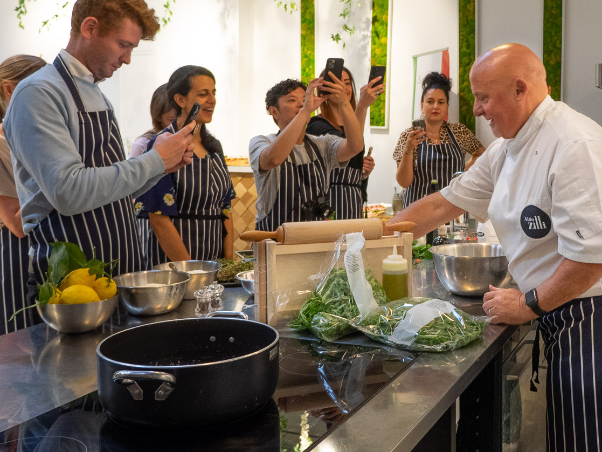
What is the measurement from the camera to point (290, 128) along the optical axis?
10.7 ft

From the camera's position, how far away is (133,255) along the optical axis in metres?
2.28

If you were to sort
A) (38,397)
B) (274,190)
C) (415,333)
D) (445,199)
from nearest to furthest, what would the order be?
1. (38,397)
2. (415,333)
3. (445,199)
4. (274,190)

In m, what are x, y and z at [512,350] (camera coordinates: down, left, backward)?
(0.38, -0.64, -2.10)

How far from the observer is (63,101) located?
200cm

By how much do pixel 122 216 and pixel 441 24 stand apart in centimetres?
518

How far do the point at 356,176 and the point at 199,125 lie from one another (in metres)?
1.42

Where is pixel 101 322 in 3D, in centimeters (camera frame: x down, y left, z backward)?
(24, 50, -179)

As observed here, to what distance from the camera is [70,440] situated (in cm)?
115

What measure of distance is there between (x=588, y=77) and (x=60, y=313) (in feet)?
18.4

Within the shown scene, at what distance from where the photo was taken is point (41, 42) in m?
8.90

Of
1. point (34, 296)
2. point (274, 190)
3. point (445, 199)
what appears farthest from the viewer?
point (274, 190)

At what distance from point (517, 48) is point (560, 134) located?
0.89 ft

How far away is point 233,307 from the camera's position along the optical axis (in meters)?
2.03

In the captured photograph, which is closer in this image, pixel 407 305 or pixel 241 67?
pixel 407 305

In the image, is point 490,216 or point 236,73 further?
point 236,73

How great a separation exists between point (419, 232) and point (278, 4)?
5.09 metres

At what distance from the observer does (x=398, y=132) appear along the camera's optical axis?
22.9 ft

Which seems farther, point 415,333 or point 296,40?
point 296,40

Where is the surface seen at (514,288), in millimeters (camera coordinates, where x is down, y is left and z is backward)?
(194, -666, -2145)

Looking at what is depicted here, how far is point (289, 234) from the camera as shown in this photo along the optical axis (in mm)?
1782

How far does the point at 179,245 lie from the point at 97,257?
28.5 inches

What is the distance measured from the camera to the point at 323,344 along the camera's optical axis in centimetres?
169
